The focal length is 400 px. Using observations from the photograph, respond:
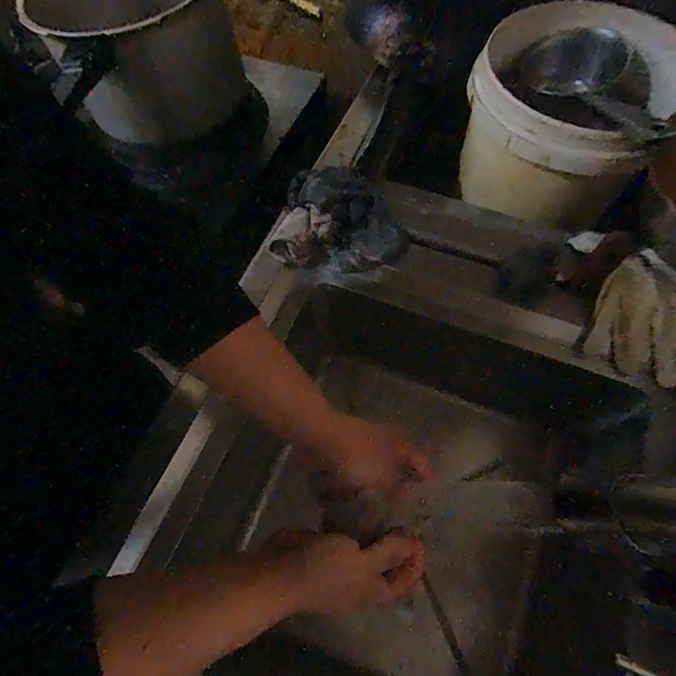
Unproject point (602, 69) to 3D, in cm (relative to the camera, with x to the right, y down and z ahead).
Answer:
(40.9, -41.5, 61.5)

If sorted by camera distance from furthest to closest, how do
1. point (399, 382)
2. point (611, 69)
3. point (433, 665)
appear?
point (611, 69)
point (399, 382)
point (433, 665)

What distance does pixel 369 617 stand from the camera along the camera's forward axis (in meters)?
0.405

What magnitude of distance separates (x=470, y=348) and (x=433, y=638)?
31.2 centimetres

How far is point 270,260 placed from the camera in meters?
0.519

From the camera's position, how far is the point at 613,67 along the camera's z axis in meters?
0.601

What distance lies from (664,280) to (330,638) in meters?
0.535

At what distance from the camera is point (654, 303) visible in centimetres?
45.3

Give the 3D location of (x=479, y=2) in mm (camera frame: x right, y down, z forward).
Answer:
(255, -607, 719)

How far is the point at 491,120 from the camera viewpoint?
54.4 centimetres

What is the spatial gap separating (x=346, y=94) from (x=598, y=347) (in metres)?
0.926

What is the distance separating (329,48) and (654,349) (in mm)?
999

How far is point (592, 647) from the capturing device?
1.213 ft

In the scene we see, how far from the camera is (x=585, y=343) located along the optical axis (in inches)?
18.27

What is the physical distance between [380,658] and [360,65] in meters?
1.165

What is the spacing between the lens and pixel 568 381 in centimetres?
45.9

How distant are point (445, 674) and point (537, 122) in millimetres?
619

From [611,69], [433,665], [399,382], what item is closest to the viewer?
[433,665]

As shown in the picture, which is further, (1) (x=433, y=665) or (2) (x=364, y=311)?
(2) (x=364, y=311)

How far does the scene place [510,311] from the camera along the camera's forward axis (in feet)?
1.615

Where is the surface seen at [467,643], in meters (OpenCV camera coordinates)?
(0.128, 0.302, 0.395)

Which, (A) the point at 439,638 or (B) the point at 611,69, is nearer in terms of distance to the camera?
(A) the point at 439,638

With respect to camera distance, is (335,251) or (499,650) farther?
(335,251)
